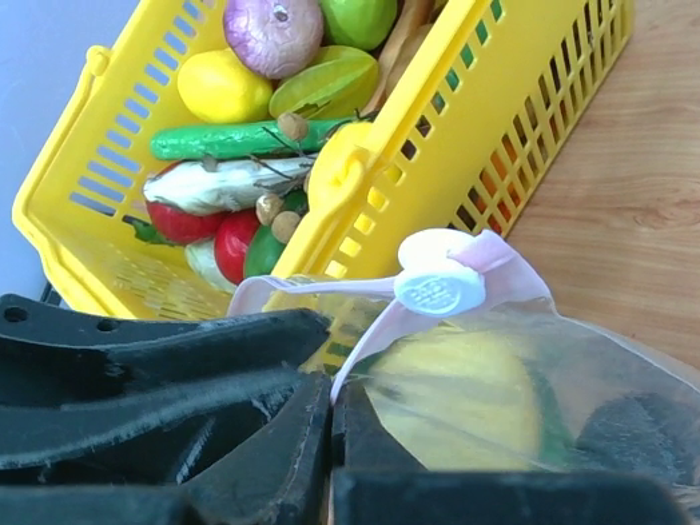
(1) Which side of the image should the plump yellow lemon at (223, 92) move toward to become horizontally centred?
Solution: right
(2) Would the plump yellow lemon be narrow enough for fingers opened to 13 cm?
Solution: yes
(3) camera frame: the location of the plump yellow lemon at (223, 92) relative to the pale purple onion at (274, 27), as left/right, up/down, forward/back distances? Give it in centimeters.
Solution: 5 left; 3 down; 4 forward
